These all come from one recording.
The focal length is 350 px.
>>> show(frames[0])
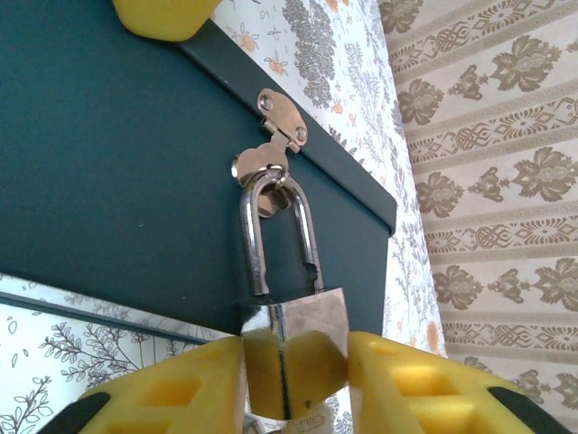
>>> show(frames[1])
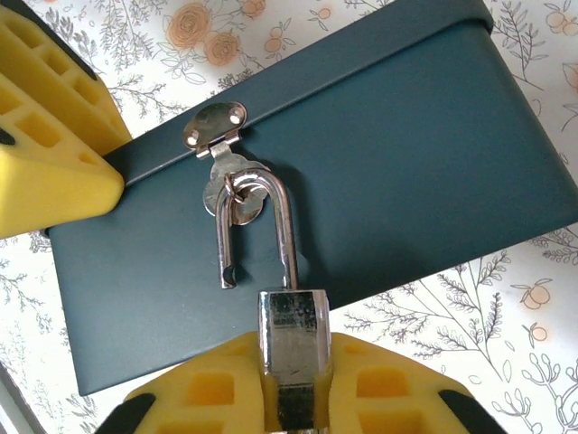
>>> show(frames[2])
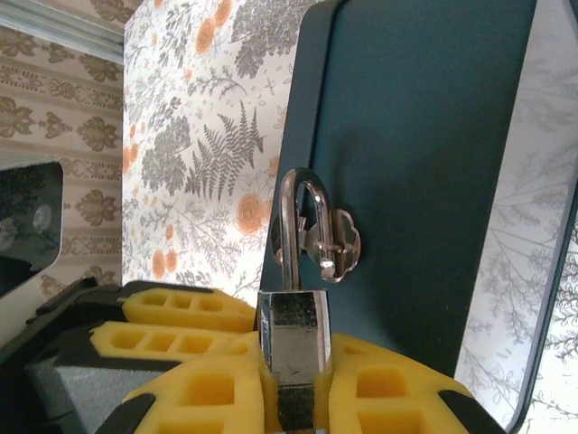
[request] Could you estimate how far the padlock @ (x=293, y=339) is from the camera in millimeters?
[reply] roughly 70 millimeters
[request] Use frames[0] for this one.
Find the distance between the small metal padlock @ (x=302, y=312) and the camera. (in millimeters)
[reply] roughly 82 millimeters
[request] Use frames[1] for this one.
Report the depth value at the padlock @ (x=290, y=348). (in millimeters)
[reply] roughly 72 millimeters
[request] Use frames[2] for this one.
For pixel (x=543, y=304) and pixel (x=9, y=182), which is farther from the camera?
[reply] pixel (x=543, y=304)
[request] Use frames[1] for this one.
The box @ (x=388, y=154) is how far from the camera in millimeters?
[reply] roughly 98 millimeters
